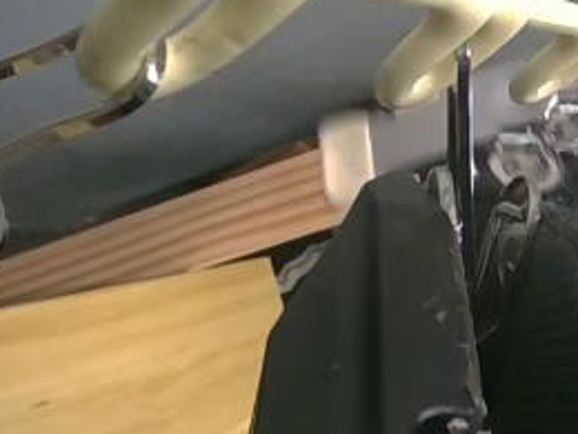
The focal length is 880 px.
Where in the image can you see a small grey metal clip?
(461,136)

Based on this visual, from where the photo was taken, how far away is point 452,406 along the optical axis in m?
0.061

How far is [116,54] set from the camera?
0.307ft

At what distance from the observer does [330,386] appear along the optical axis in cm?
6.4

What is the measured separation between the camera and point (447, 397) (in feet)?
0.203

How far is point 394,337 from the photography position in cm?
6.5

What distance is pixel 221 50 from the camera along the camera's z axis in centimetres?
10.0

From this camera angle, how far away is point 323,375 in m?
0.065

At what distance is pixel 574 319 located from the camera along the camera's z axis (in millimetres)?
72
